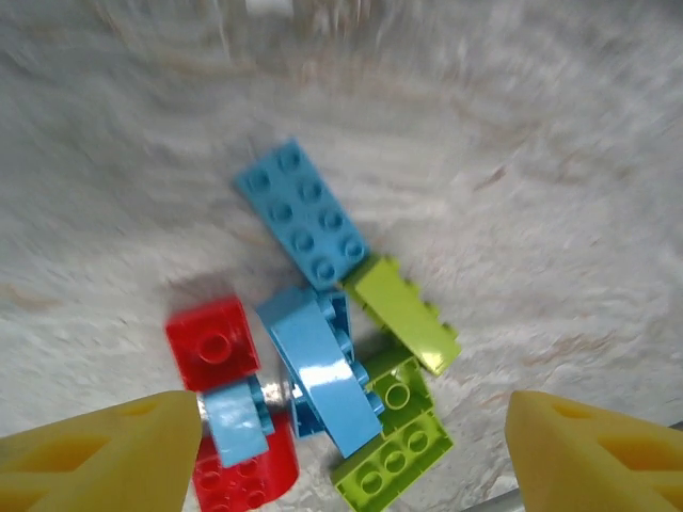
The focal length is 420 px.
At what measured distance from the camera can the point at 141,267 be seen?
0.183 meters

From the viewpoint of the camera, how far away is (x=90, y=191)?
17.4 centimetres

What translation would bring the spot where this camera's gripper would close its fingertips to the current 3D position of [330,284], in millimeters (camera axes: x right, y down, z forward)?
(-9, -22, 98)

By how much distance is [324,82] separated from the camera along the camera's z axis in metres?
0.202

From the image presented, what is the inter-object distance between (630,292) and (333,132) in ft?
0.756

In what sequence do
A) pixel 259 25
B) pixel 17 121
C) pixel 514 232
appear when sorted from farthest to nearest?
1. pixel 514 232
2. pixel 259 25
3. pixel 17 121

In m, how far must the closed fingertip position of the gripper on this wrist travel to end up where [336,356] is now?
0.064

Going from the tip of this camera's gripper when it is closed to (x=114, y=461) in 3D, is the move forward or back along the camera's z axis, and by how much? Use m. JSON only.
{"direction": "back", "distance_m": 0.031}

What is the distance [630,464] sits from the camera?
0.069 m

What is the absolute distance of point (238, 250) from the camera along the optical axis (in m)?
0.196

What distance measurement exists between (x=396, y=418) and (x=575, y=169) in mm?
185

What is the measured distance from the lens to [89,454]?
70 millimetres

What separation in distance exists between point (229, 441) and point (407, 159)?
0.516ft

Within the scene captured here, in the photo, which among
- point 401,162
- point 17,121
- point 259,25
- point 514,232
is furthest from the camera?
point 514,232

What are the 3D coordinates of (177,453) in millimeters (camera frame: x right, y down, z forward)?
(-33, 39, 82)

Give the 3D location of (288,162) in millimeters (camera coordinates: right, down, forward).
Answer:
(-25, -40, 179)

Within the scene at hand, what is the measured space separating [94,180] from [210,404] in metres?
0.105

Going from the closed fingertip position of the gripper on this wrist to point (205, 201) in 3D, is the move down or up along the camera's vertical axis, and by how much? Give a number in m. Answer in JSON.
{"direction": "up", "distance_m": 0.060}

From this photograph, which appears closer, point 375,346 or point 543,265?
point 375,346

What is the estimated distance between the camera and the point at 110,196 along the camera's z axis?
0.176 meters

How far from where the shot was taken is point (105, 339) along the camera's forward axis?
0.180 metres

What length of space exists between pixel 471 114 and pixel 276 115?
0.352ft

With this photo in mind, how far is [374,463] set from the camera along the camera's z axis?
0.221 m

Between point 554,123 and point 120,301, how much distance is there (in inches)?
9.98

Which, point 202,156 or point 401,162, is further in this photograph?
point 401,162

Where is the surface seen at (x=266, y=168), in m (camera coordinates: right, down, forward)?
(-0.034, -0.037, 0.177)

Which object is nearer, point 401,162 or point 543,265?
point 401,162
